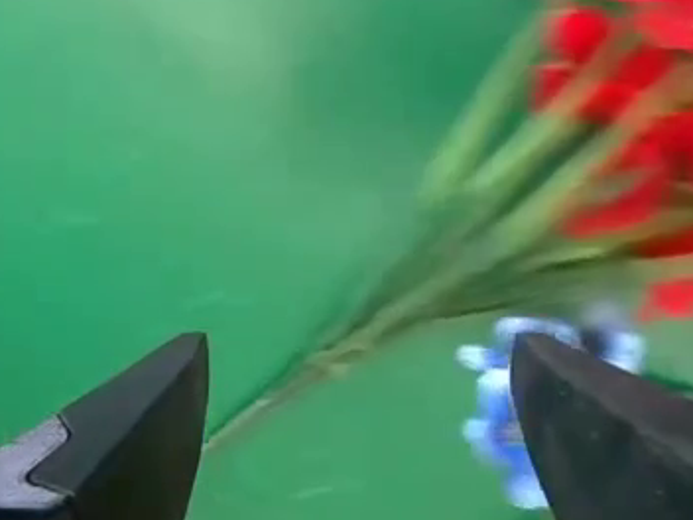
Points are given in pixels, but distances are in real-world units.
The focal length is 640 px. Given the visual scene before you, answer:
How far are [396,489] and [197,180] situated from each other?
15.5 centimetres

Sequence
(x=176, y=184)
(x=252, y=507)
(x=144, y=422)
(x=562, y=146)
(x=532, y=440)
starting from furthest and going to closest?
(x=252, y=507), (x=176, y=184), (x=562, y=146), (x=532, y=440), (x=144, y=422)

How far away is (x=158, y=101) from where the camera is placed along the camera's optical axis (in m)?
0.235

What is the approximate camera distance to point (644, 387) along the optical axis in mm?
84

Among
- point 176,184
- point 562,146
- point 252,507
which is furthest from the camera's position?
point 252,507

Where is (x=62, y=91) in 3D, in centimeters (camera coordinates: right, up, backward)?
(-11.0, 6.5, -23.9)

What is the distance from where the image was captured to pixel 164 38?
0.743 ft

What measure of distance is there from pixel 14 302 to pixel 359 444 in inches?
6.44

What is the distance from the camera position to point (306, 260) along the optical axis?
247 mm

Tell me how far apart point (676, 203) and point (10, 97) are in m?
0.239

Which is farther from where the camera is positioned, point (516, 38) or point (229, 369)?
point (229, 369)

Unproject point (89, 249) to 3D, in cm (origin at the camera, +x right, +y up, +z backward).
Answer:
(-10.7, 0.5, -26.1)

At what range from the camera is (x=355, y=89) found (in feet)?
0.730

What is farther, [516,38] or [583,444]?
[516,38]

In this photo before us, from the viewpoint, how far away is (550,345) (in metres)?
0.099

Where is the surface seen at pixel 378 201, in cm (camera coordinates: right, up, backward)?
(1.1, 2.1, -23.4)

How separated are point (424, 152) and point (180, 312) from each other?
0.392 ft

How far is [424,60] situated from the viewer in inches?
8.49

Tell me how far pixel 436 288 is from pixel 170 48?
129 millimetres

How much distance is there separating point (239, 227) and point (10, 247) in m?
0.105

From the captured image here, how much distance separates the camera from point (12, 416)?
300 millimetres

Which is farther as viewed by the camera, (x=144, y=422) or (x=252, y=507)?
(x=252, y=507)

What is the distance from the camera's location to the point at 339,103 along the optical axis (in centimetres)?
22.5
